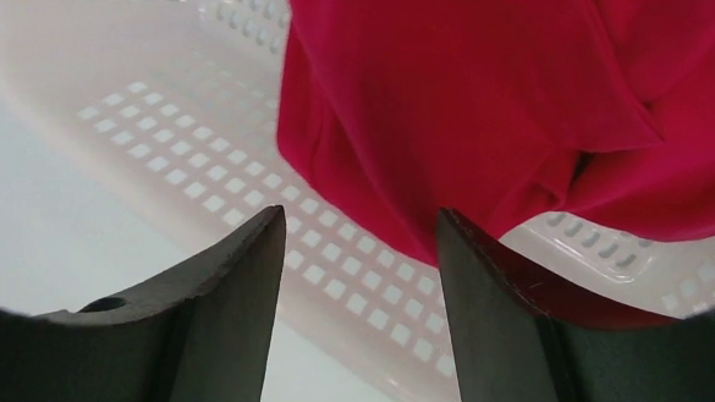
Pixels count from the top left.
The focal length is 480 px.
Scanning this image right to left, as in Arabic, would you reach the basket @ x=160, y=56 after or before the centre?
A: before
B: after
B
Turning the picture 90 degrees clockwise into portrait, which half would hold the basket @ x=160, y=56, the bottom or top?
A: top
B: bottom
A
